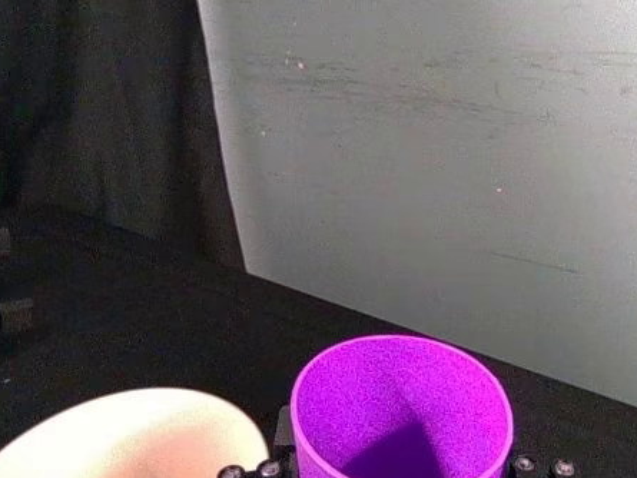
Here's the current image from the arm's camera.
Q: So how far is the cup at pixel (401, 445) from the spot at (513, 228)?
A: ~61 cm
Q: Identify the one closer to the camera: the cup at pixel (401, 445) or the spot at (570, 109).
A: the cup at pixel (401, 445)
Q: How much distance separates the camera from the spot at (118, 401)?
A: ~31 cm
Q: Give me the range from the camera to the spot at (281, 274).
A: ~103 cm
Q: In this picture, how far from the camera is the spot at (398, 216)?
A: ~83 cm
Q: distance from camera to the spot at (304, 266)?
A: ~99 cm
Q: Could you figure out which of the spot at (513, 228) and the spot at (574, 437) is farther away?
A: the spot at (513, 228)
